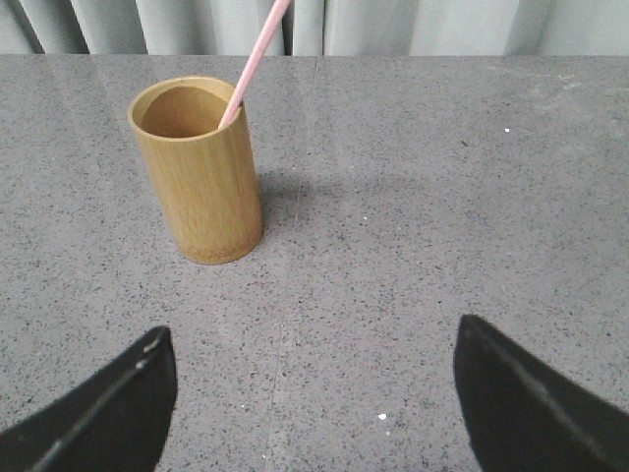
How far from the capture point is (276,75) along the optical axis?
2.015 ft

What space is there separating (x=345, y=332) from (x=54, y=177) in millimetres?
334

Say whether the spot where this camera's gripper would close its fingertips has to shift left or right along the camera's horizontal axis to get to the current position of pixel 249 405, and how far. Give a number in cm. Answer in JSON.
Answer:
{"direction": "left", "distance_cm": 4.4}

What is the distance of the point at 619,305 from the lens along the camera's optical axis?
0.366 meters

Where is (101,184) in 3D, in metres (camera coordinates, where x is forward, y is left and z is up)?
(0.477, 0.205, 0.039)

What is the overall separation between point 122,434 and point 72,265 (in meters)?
0.362

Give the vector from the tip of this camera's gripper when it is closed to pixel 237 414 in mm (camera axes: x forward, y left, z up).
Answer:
(200, 51, -91)

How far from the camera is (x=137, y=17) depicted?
67.3 cm

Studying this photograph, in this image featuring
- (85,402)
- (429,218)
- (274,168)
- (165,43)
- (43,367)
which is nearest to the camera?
(85,402)

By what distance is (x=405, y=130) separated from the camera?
52.8cm

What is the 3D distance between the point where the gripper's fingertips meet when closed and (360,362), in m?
0.234

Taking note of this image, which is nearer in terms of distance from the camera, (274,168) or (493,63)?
(274,168)

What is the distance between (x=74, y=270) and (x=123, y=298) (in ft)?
0.185

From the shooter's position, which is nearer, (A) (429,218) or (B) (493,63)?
(A) (429,218)

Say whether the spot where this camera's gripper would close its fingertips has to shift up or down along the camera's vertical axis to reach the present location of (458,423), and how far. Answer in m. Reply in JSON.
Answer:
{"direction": "down", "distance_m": 0.094}

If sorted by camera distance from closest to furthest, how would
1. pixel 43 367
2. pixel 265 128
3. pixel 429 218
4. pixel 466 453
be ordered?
1. pixel 466 453
2. pixel 43 367
3. pixel 429 218
4. pixel 265 128

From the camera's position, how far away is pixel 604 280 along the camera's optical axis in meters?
0.382

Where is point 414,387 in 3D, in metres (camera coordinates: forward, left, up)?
(0.326, -0.069, -0.109)

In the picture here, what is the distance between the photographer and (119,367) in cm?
9.1

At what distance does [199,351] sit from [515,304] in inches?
9.38

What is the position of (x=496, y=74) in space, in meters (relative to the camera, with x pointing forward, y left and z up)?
(0.601, -0.229, 0.185)

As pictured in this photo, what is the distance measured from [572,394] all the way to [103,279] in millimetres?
381

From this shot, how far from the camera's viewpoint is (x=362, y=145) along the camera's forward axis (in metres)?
0.512

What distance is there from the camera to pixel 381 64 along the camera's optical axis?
627mm

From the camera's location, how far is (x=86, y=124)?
1.797 feet

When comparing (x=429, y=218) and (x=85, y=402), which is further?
(x=429, y=218)

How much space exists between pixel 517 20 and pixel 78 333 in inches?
23.55
